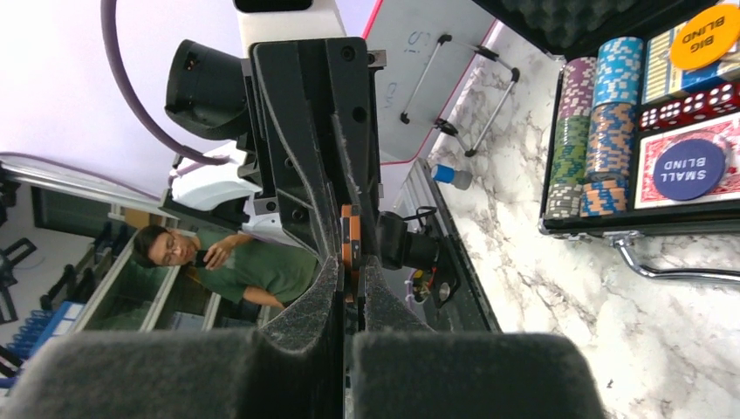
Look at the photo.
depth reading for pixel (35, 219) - 259.5cm
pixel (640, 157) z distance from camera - 33.0cm
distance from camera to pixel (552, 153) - 42.1cm
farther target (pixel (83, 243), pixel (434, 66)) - pixel (83, 243)
